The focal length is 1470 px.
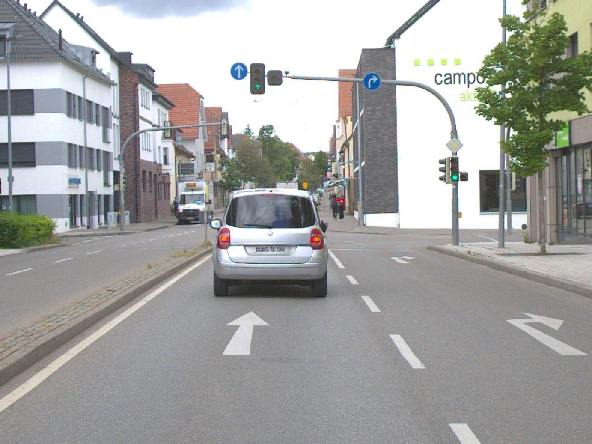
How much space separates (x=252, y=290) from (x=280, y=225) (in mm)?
1042

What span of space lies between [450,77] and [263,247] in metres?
58.9

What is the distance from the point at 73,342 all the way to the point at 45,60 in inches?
2553

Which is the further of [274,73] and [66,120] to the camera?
[66,120]

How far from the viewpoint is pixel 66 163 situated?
77.6 meters

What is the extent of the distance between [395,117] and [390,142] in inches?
51.9

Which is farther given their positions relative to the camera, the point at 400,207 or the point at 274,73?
the point at 400,207

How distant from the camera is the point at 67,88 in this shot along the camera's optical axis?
77.6m

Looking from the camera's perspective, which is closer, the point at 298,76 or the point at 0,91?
the point at 298,76

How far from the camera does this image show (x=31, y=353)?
42.4 ft

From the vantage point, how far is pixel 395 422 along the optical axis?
9985 millimetres

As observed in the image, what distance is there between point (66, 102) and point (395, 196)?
713 inches

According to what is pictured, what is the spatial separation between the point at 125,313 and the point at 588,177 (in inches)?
1144

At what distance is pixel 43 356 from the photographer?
12.8 metres

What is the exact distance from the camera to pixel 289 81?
48.7 meters

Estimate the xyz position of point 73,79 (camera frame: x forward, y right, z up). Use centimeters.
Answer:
(7751, -1173, 747)

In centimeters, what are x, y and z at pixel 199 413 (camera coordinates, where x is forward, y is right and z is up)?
(1037, -68, -134)

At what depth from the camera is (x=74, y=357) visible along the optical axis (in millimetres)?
13675

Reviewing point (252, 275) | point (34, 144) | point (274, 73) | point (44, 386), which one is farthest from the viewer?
point (34, 144)

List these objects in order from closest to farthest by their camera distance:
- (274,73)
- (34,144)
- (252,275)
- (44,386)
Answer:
(44,386) < (252,275) < (274,73) < (34,144)

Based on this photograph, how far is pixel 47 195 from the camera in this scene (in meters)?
77.6

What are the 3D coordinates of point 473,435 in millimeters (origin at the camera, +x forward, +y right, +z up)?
(9474, 1148, -1370)

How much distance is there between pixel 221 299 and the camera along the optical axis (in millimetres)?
22321
